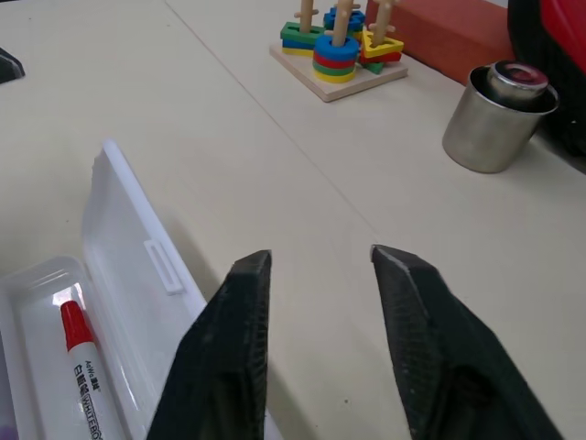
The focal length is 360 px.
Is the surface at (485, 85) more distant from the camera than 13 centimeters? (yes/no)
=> Yes
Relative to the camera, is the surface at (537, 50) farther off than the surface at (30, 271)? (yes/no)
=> Yes
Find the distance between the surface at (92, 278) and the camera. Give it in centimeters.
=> 23.9 centimeters
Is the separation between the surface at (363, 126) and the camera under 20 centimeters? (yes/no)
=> No
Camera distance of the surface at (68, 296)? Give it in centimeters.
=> 23.0 centimeters
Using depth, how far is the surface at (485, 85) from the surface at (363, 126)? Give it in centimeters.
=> 11.6 centimeters
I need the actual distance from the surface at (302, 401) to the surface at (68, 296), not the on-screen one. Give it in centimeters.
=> 16.2 centimeters
